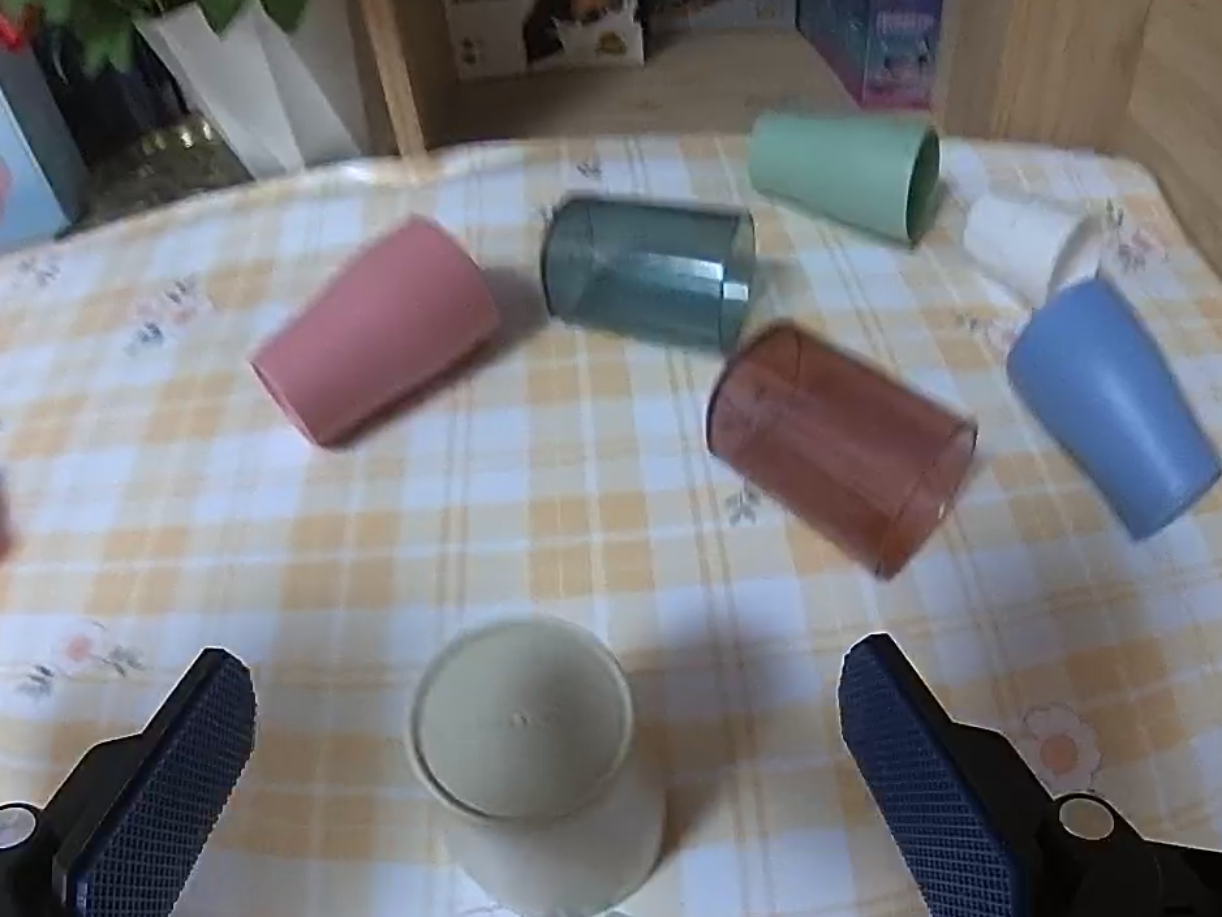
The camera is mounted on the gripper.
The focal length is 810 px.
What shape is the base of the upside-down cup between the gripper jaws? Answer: The base of that cup is round.
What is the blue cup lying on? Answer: The blue cup is lying on a checked tablecloth with a floral print.
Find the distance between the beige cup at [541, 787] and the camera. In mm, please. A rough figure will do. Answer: 165
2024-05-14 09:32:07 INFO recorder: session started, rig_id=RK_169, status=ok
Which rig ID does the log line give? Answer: The log line gives the rig ID RK_169.
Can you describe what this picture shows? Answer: Several cups in different colours, most lying on their sides and one standing upside down, are spread over a checked floral cloth in front of a gripper's two jaws.
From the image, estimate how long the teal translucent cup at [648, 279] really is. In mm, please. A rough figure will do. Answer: 102
